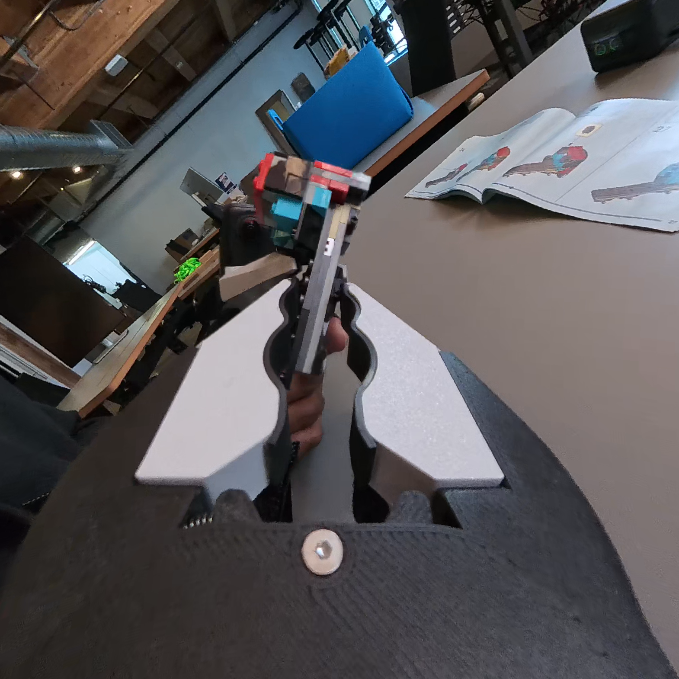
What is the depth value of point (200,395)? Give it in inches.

3.1

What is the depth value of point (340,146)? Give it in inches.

45.8

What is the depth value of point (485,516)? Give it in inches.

2.5

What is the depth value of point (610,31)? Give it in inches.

14.2

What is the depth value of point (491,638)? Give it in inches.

1.9

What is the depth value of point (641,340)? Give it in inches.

7.1

